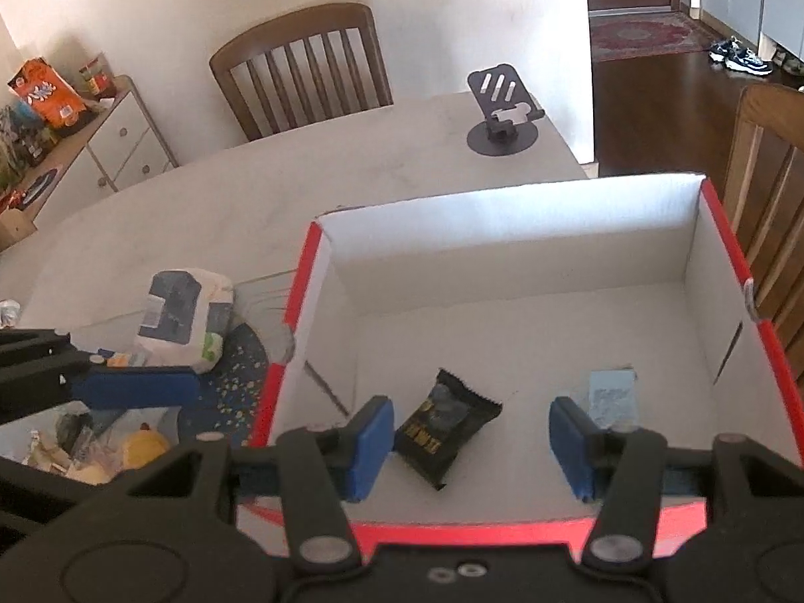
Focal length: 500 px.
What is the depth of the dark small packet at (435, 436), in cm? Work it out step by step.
True size ≈ 6.3 cm
Edges: (413, 467), (470, 390)
Size in pixels = √((470 − 413)² + (467 − 390)²) = 96 px
Distance from the camera = focal length × true size ÷ size in pixels = 500 × 6.3 ÷ 96 = 32.8 cm
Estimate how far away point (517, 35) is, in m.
1.207
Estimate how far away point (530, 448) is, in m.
0.320
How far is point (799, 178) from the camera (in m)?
1.456
